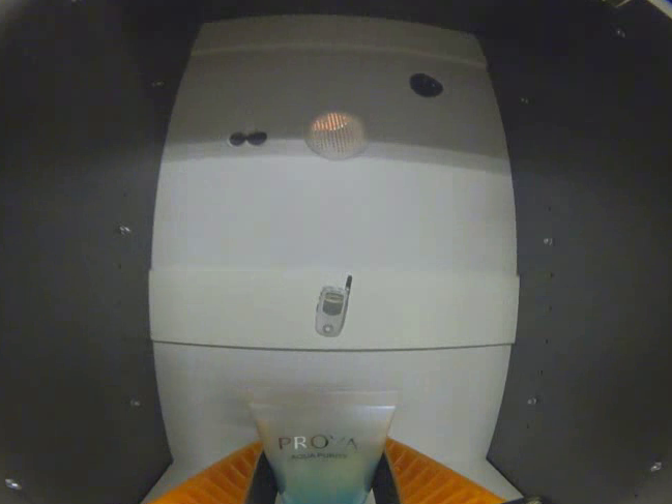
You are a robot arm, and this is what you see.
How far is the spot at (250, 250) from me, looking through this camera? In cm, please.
28.7 cm
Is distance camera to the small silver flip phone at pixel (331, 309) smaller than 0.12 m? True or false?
False
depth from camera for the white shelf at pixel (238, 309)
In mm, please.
279 mm
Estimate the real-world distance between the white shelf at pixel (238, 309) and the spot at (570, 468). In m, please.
0.317 m
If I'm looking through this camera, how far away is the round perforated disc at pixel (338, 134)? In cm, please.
31.0 cm
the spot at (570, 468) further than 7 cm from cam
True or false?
True
